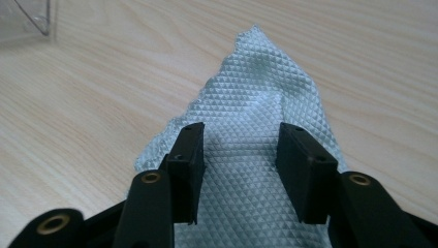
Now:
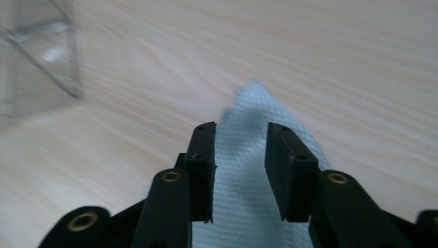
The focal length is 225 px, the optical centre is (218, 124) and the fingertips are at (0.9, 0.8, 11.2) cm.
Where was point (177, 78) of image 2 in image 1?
[156, 34]
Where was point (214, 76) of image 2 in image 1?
[196, 35]
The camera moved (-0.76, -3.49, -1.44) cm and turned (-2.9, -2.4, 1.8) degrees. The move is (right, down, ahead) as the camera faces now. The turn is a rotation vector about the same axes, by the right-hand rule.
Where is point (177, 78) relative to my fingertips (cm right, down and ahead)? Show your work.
Match in image 1: (156, 34)
Lens distortion: small
Corrected for the turn = (156, 34) rotated by (2.9, 2.4, -1.8) degrees = (162, 23)
Disparity in y = 23 - 78 = -55 px
Pixels from centre = 23 - 124 = -101 px
Depth = (focal length * move down - pixels from centre * move ahead) / disparity = (225 * (-3.49) - (-101) * (-1.44)) / (-55) = (-785.25 - 145.44) / (-55) = -930.69 / (-55) = 16.9 cm
Right of the camera = (x - centre x) * depth / focal length = (177 - 218) * 16.9 / 225 = -3.1 cm
Down from the camera = (y - centre y) * depth / focal length = (78 - 124) * 16.9 / 225 = -3.5 cm
Offset = (right, down, depth) - fingertips = (-3.1, -3.5, 16.9) - (0.9, 0.8, 11.2) = (-4.0, -4.3, 5.7) cm
Between the fingers? no
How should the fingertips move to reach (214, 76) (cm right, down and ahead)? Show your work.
Match in image 1: (196, 35)
Lens distortion: small
Corrected for the turn = (196, 35) rotated by (2.9, 2.4, -1.8) degrees = (202, 22)
Disparity in y = 22 - 76 = -54 px
Pixels from centre = 22 - 124 = -102 px
Depth = (focal length * move down - pixels from centre * move ahead) / disparity = (225 * (-3.49) - (-102) * (-1.44)) / (-54) = (-785.25 - 146.88) / (-54) = -932.13 / (-54) = 17.3 cm
Right of the camera = (x - centre x) * depth / focal length = (214 - 218) * 17.3 / 225 = -0.3 cm
Down from the camera = (y - centre y) * depth / focal length = (76 - 124) * 17.3 / 225 = -3.7 cm
Offset = (right, down, depth) - fingertips = (-0.3, -3.7, 17.3) - (0.9, 0.8, 11.2) = (-1.2, -4.5, 6.1) cm
Between the fingers? no
